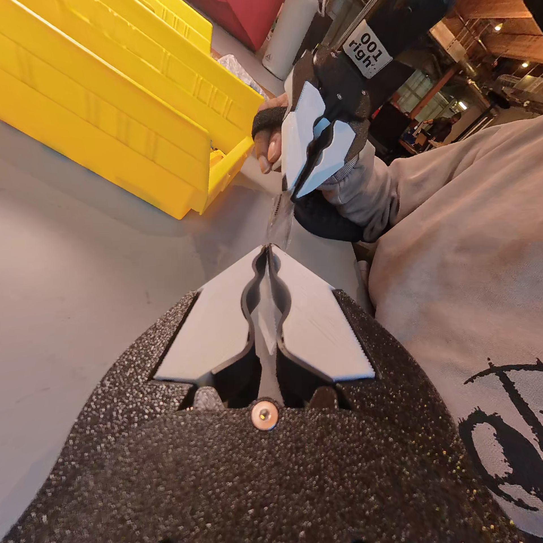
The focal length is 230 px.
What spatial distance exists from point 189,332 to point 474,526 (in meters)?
0.077

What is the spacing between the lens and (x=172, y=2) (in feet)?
1.421

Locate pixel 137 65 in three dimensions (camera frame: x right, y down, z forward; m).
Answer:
(-0.183, -0.280, 0.310)

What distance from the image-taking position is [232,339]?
75mm

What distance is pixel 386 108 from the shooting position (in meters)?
2.926

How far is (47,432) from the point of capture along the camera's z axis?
0.373 feet

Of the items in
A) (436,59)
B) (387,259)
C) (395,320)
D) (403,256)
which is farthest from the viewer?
(436,59)

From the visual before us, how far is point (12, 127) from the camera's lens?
0.671 feet

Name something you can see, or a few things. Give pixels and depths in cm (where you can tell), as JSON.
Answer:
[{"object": "small clear plastic bag", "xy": [279, 223]}, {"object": "yellow bin", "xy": [117, 97], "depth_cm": 16.4}, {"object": "grey table", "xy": [88, 264], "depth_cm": 17.0}]

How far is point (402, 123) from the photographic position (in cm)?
289.7

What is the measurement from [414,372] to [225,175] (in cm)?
24.7

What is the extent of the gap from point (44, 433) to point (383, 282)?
34.7cm

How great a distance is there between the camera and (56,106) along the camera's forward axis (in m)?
0.179

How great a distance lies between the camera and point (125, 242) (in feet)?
0.642

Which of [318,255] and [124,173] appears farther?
[318,255]

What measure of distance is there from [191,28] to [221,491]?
0.676 meters

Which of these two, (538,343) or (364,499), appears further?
(538,343)

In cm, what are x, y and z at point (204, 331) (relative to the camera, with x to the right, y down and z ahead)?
(-2.3, 2.1, 7.8)
